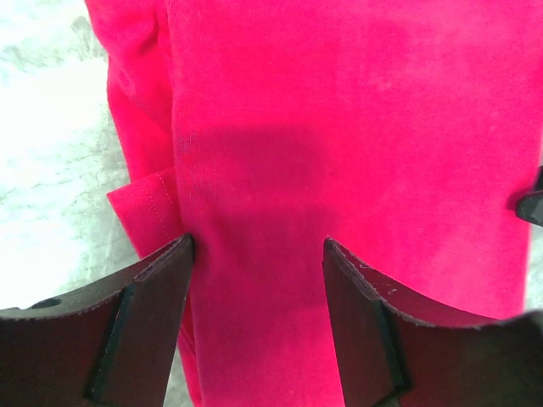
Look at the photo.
If the gripper moves 5 centimetres in the direction it points, is it still short of the crimson cloth at column 283, row 125, or not? True or false?
false
Tell me if the tool tip is pointed at the crimson cloth at column 283, row 125 with no more than 2.8 centimetres of miss. True or false?
false
